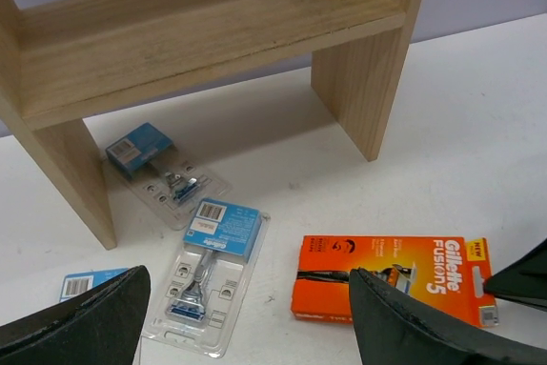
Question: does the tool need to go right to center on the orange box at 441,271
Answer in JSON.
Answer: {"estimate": true}

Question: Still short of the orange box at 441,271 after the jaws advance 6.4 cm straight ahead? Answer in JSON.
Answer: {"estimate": true}

